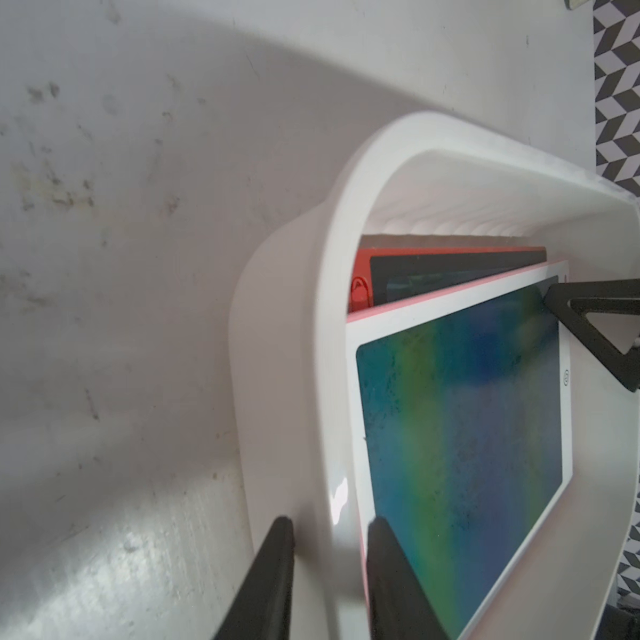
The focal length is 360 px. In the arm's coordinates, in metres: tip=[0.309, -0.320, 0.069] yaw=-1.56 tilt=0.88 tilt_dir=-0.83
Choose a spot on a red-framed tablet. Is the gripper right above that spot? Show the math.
Red-framed tablet: pixel (452, 265)
Going straight down, the gripper lands at: (219, 493)
Gap right in the image ≈ 0.100 m
Gap up in the image ≈ 0.087 m
Image right, in the arm's axes = (cos(yaw), sin(yaw)) = (cos(-1.56), sin(-1.56)) = (0.011, -1.000)
Image up, in the arm's axes = (-sin(yaw), cos(yaw)) = (1.000, 0.011)
Move = gap right * image right + gap up * image up = 0.100 * (0.011, -1.000) + 0.087 * (1.000, 0.011) = (0.088, -0.099) m
New position = tip + move = (0.309, -0.320) + (0.088, -0.099) = (0.397, -0.419) m
Length of the move = sqrt(0.088^2 + (-0.099)^2) = 0.132 m
Lined up (within 0.02 m)? 0.132 >= 0.02, so no
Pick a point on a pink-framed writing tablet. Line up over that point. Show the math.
Pink-framed writing tablet: pixel (457, 421)
Going straight down, the gripper lands at: (219, 493)
Gap right in the image ≈ 0.101 m
Gap up in the image ≈ 0.018 m
Image right, in the arm's axes = (cos(yaw), sin(yaw)) = (cos(-1.56), sin(-1.56)) = (0.011, -1.000)
Image up, in the arm's axes = (-sin(yaw), cos(yaw)) = (1.000, 0.011)
Move = gap right * image right + gap up * image up = 0.101 * (0.011, -1.000) + 0.018 * (1.000, 0.011) = (0.019, -0.101) m
New position = tip + move = (0.309, -0.320) + (0.019, -0.101) = (0.328, -0.421) m
Length of the move = sqrt(0.019^2 + (-0.101)^2) = 0.103 m
Lined up to begin with (within 0.02 m)? 0.103 >= 0.02, so no
